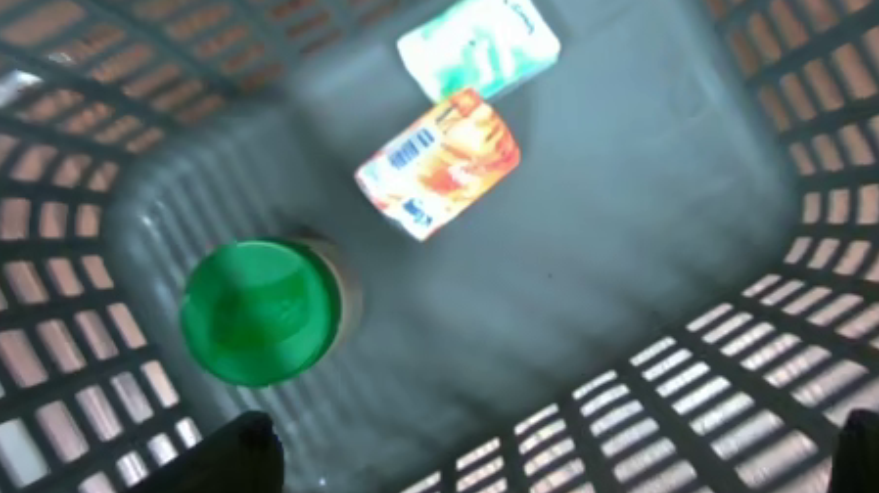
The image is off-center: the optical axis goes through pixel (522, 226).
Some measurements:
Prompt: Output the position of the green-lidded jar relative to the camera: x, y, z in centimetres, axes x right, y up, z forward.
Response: (-11.3, -3.7, 27.6)

